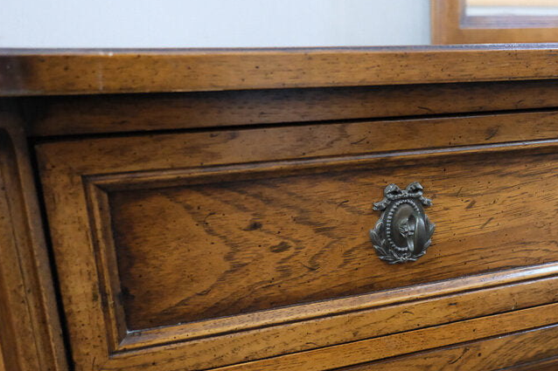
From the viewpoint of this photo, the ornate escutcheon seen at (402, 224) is 0.511m away.
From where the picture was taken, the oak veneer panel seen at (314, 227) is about 0.490m away.
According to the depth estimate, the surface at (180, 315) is 0.473m from the camera.
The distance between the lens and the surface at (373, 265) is 0.515m.
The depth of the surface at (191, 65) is 0.417m.
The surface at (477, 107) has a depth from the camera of 0.506m.
